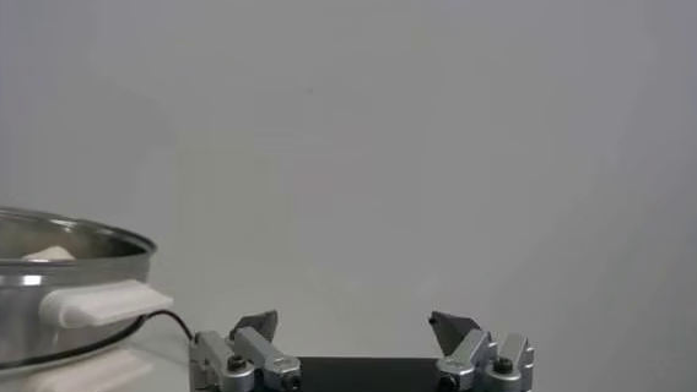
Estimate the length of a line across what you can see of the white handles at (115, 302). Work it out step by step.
Physical size ≈ 9.0 cm
Endpoints: (39, 313), (166, 296)
Apparent size = √((166 - 39)² + (313 - 296)²) = 128 px
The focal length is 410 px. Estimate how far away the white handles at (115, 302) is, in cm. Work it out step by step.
Depth = focal length · physical size / apparent size = 410 · 9.0 / 128 = 28.8 cm
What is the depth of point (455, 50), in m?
0.54
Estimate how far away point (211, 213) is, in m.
0.65
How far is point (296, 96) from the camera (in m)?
0.61
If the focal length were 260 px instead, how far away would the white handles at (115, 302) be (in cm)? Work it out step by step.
Depth = focal length · physical size / apparent size = 260 · 9.0 / 128 = 18.3 cm
